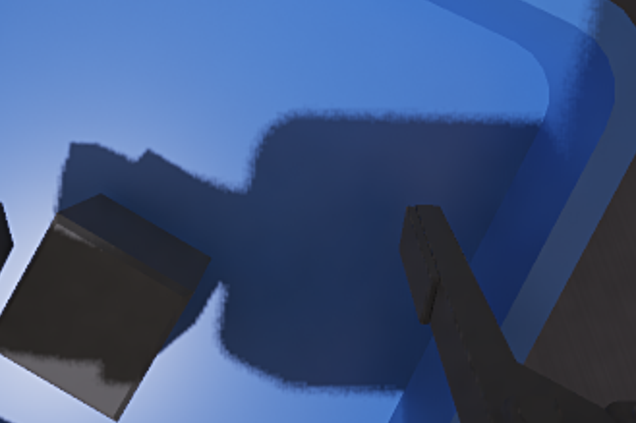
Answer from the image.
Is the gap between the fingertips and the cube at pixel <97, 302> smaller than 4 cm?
Yes.

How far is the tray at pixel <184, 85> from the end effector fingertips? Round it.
The distance separating the tray at pixel <184, 85> from the fingertips is 4 cm.

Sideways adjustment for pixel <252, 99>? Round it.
To line the gripper up with pixel <252, 99>, it needs to move 1 cm to the right.

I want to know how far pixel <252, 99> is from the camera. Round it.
From the lens, pixel <252, 99> is about 14 cm away.

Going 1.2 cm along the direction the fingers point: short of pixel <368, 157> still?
Yes.

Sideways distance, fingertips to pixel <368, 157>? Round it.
Measured sideways from the fingers, the position of pixel <368, 157> is 4 cm to the right.

